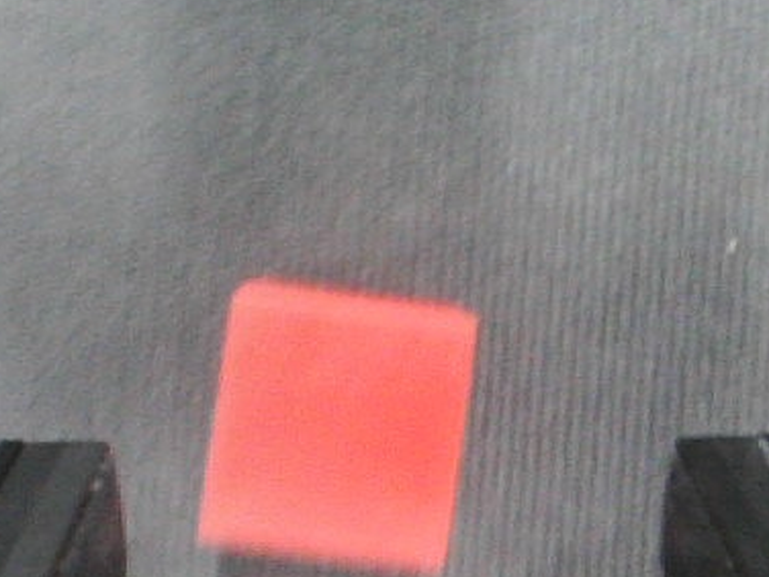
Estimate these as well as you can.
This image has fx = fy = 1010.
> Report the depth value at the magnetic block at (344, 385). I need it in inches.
I'd say 5.7 in.
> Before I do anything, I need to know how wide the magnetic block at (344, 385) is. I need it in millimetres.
36 mm, roughly.
